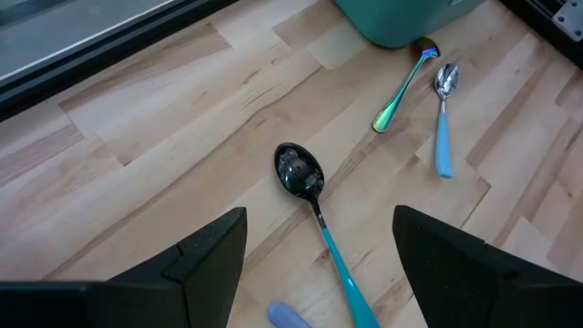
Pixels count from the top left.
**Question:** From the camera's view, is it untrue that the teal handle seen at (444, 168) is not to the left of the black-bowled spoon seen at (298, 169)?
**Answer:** no

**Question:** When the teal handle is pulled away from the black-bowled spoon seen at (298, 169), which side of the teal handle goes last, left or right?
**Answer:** left

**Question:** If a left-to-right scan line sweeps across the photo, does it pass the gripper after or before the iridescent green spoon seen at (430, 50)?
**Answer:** before

